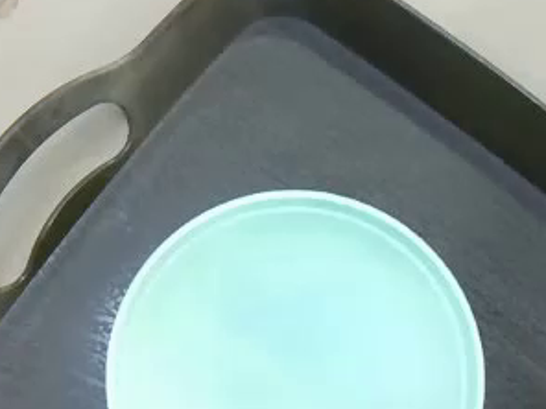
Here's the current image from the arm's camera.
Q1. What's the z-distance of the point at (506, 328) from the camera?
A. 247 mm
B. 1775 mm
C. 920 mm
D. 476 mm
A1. A

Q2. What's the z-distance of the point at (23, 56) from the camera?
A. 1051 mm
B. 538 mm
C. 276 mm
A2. C

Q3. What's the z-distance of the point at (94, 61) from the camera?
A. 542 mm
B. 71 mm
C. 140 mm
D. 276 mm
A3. D

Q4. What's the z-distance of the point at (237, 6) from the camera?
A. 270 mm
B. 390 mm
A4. A

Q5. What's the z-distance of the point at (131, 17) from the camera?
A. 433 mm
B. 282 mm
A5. B

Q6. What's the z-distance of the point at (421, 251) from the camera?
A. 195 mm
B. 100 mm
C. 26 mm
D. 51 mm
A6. A

